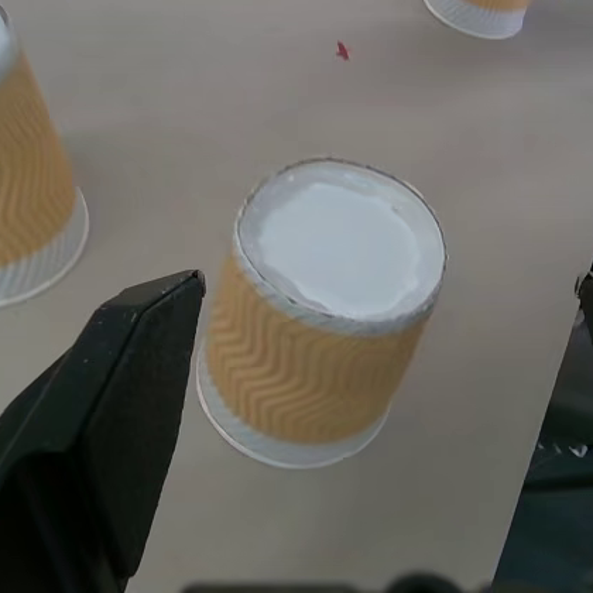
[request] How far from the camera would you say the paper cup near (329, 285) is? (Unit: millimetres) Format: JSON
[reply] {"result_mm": 129}
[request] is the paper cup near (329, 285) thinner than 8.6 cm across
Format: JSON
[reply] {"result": true}
